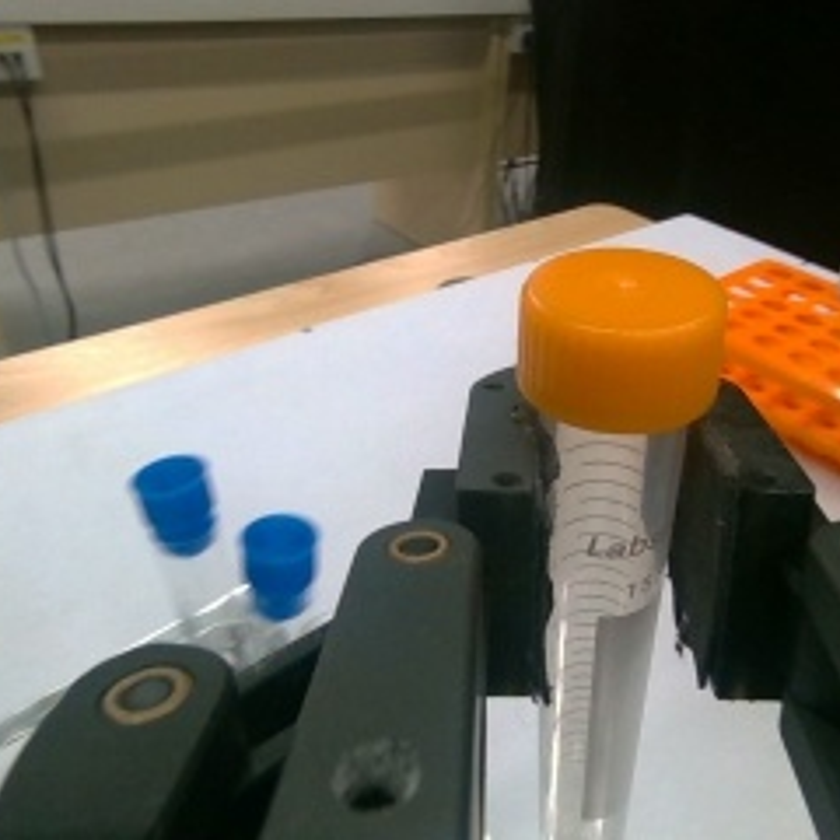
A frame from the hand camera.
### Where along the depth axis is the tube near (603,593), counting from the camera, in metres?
0.095 m.

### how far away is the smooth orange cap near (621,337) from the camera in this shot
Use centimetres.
7.9 cm.

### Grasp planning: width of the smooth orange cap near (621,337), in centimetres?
2.2 cm.

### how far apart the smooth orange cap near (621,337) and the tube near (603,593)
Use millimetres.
35 mm.

